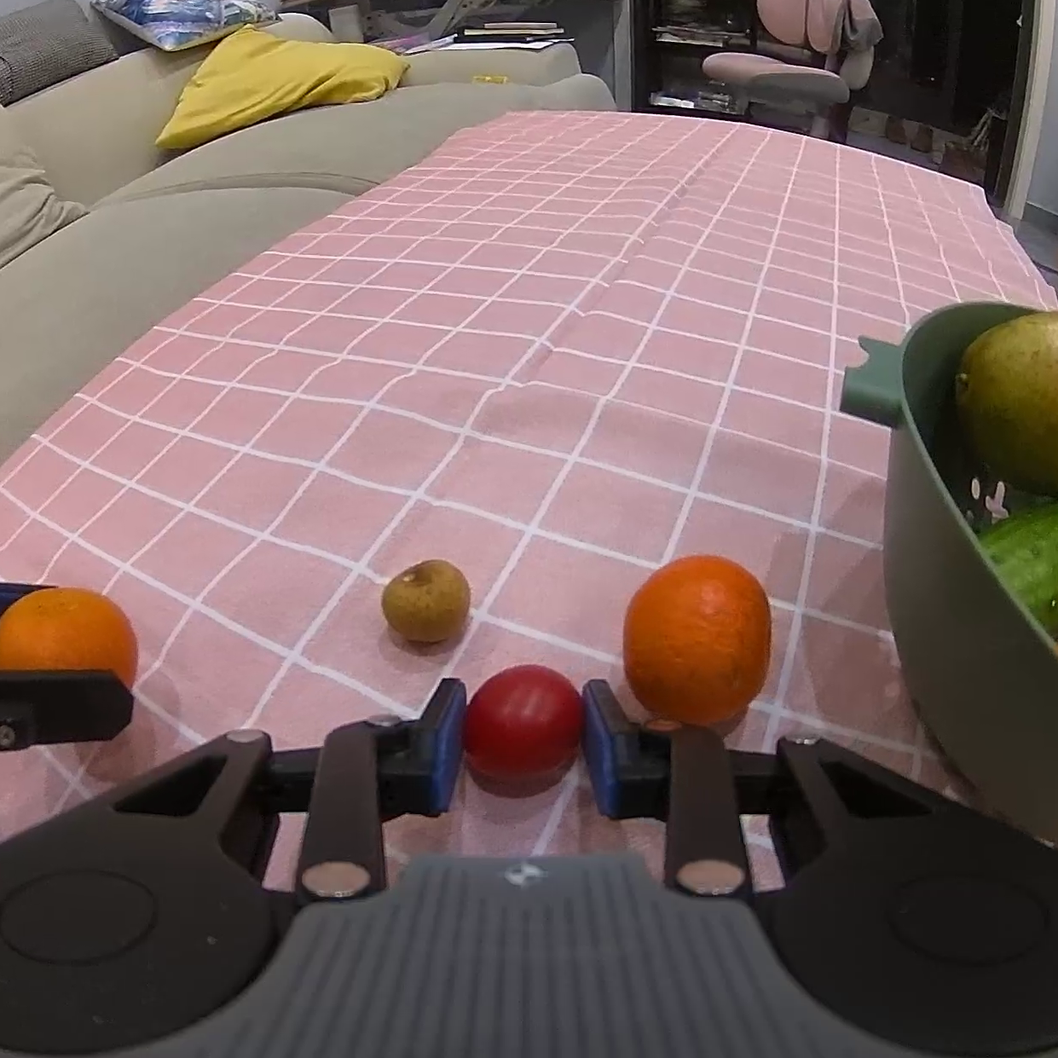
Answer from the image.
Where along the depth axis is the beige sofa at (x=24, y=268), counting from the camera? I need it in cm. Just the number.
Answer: 56.9
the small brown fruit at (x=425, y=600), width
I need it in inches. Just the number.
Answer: 1.1
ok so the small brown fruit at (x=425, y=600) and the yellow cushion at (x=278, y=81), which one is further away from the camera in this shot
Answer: yellow cushion
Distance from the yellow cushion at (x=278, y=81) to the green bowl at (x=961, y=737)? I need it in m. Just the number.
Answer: 1.364
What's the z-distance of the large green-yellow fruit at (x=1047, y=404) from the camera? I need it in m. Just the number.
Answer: 0.141
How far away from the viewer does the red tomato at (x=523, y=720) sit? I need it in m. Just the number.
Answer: 0.126
